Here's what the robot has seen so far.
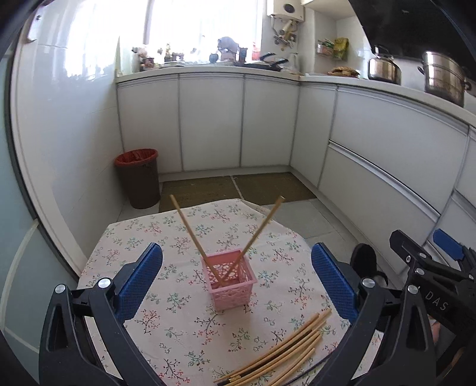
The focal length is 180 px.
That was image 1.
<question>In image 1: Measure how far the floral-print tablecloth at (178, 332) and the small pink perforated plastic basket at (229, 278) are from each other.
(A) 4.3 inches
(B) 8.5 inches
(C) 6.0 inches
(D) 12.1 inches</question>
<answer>C</answer>
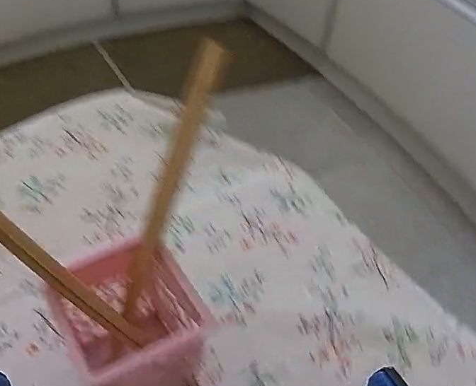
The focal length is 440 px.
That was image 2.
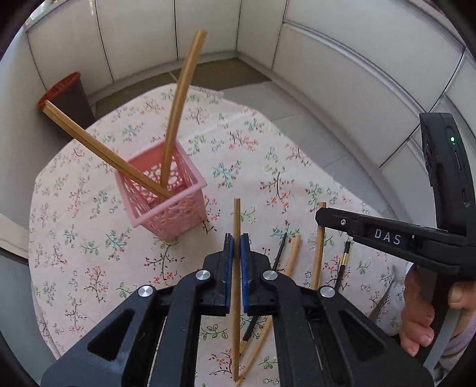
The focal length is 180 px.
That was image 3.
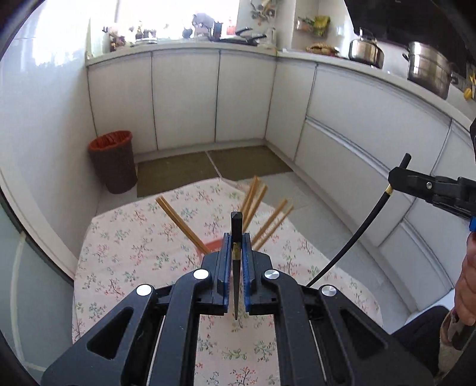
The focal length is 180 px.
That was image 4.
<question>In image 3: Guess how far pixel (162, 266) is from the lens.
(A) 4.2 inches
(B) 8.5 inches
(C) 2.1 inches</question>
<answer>B</answer>
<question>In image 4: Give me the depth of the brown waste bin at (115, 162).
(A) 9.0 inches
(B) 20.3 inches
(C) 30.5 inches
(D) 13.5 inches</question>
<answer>C</answer>
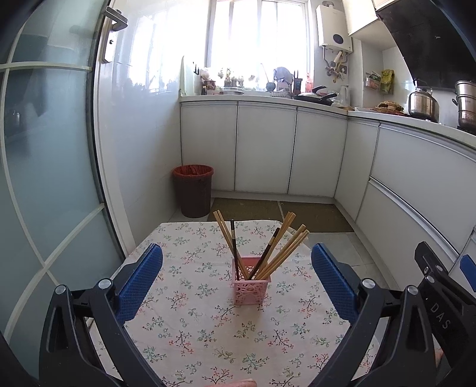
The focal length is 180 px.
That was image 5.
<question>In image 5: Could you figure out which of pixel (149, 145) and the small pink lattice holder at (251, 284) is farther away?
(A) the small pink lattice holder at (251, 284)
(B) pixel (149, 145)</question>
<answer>B</answer>
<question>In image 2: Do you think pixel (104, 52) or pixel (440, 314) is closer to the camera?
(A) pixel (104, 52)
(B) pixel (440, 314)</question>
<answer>B</answer>
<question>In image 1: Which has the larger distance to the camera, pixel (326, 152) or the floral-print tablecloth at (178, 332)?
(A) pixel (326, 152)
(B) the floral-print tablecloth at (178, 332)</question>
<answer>A</answer>
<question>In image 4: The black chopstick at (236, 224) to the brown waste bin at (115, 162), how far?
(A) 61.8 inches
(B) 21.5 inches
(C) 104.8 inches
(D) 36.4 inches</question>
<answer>D</answer>
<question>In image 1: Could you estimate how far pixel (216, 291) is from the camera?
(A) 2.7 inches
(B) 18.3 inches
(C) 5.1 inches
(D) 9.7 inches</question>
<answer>D</answer>
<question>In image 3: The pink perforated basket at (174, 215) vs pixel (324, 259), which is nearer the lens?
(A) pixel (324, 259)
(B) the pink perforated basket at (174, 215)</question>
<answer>B</answer>
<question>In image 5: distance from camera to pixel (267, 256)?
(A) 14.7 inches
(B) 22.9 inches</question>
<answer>A</answer>
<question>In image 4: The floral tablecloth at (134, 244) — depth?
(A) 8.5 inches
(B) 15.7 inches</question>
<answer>B</answer>
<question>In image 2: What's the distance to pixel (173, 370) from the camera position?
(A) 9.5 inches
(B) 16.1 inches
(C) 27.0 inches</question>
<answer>A</answer>
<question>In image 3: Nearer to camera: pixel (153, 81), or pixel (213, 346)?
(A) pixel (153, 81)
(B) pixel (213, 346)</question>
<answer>B</answer>
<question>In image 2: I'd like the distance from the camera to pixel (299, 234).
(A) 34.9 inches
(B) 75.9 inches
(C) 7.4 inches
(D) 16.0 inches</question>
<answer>D</answer>
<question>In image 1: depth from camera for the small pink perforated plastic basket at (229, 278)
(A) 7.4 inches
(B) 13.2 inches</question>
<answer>B</answer>
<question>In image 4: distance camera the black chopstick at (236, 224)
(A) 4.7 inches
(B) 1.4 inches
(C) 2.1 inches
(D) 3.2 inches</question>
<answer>A</answer>
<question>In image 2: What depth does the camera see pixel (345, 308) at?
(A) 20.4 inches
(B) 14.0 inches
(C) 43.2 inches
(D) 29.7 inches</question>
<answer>B</answer>
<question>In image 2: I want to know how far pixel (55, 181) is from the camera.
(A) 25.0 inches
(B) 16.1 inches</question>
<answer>B</answer>
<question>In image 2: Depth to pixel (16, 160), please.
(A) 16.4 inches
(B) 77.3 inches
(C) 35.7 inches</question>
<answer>A</answer>
